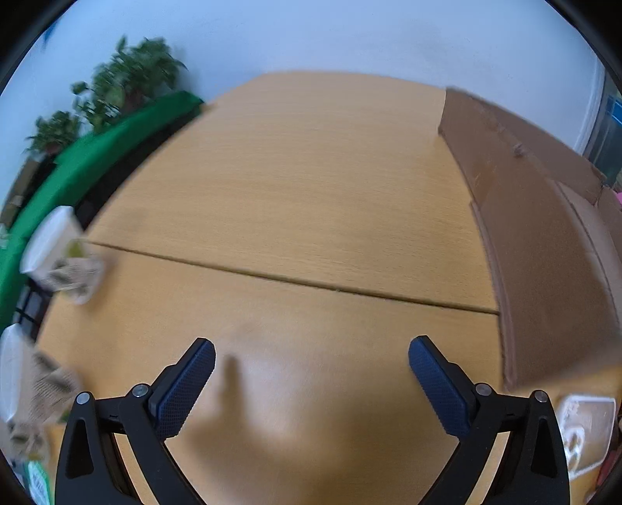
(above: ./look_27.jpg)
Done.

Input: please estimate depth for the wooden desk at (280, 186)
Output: 0.202 meters.
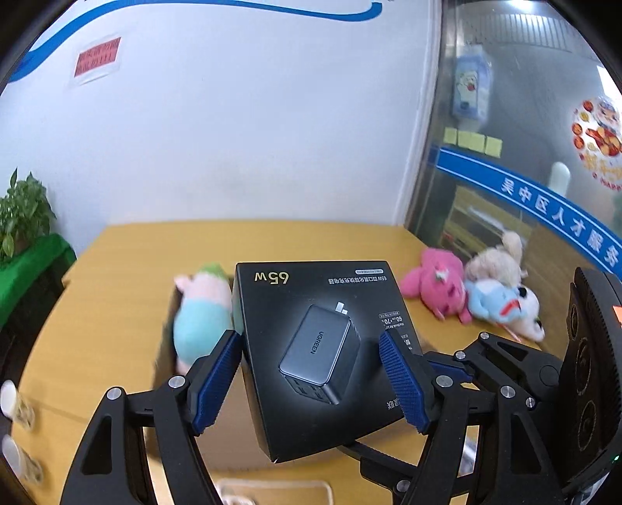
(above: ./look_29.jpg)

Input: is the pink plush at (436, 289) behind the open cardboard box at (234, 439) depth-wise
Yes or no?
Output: Yes.
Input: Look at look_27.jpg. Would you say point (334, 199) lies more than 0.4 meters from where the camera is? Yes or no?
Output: No.
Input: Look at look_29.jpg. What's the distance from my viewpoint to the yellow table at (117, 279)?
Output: 0.473 meters.
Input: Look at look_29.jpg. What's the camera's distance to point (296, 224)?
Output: 0.927 meters.
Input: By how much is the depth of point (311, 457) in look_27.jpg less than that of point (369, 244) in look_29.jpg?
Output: 0.775 meters.
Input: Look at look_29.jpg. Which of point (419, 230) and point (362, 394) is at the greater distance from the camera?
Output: Point (419, 230).
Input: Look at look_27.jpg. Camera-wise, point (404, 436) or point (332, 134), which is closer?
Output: Point (404, 436).
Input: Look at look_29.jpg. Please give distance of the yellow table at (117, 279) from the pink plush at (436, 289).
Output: 0.829 meters.
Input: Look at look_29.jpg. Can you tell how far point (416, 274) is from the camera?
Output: 0.625 meters.
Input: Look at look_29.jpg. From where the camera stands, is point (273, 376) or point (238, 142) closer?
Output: Point (273, 376).
